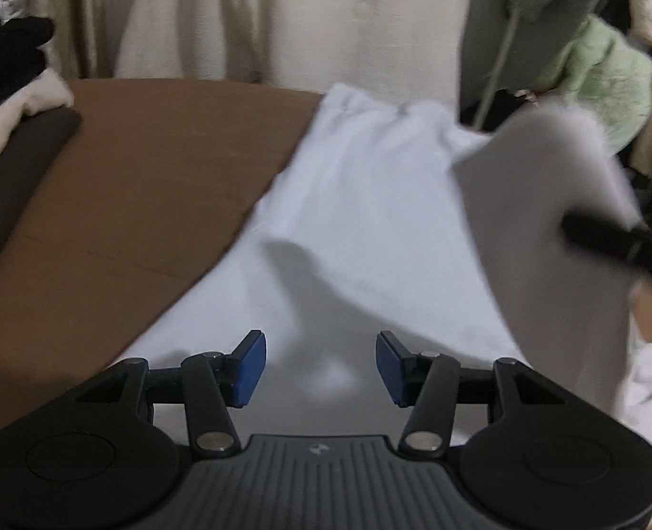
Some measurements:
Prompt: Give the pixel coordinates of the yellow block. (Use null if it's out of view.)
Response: null

Prompt: How far does the surface at (396, 50) sit from the surface at (138, 50)?
Response: 62.5 centimetres

Prompt: The brown table at (136, 190) is less than 80 centimetres from camera, true? (Y/N)
(Use null if it's out of view.)
Response: Y

Prompt: Any cloth in view? (Y/N)
Response: Y

